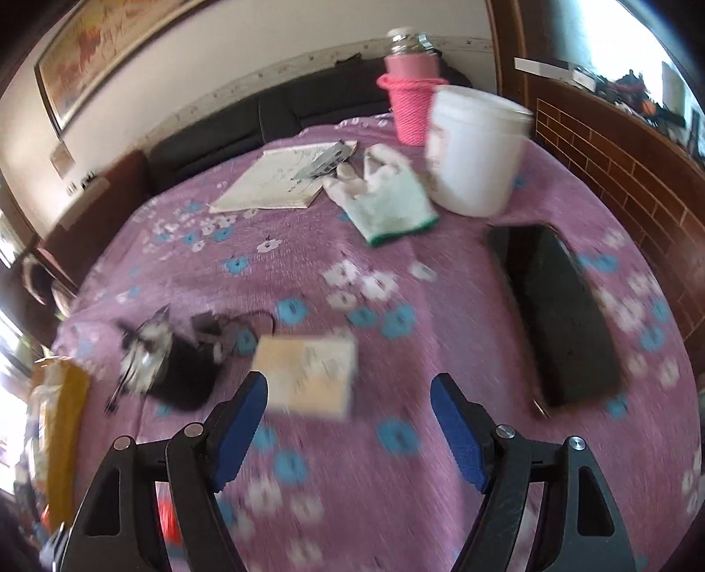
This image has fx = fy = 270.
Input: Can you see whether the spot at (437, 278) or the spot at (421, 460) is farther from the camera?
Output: the spot at (437, 278)
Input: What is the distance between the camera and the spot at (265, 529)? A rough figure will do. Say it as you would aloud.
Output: eleven centimetres
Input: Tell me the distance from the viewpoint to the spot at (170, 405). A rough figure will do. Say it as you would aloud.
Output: sixteen centimetres
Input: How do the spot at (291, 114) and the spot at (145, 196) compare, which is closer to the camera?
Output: the spot at (291, 114)
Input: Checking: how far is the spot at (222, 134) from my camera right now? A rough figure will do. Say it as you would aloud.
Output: one hundred eleven centimetres
